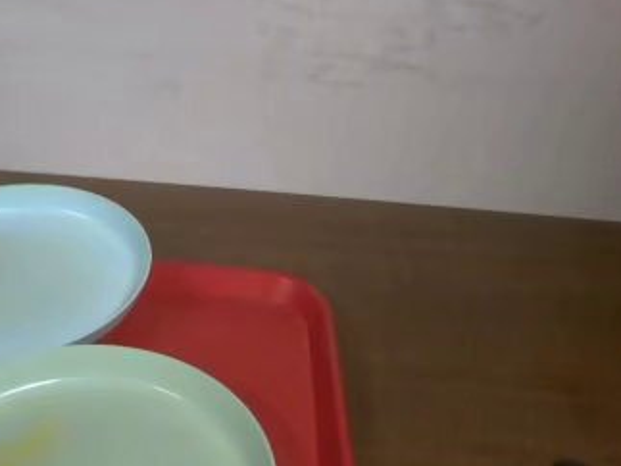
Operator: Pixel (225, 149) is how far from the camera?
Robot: 24.1 in.
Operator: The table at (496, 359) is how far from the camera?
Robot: 16.8 in.
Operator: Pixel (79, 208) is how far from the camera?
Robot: 18.3 in.
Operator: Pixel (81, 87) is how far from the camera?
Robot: 22.6 in.
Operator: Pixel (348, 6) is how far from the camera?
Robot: 22.1 in.
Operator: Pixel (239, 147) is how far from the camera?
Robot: 24.1 in.
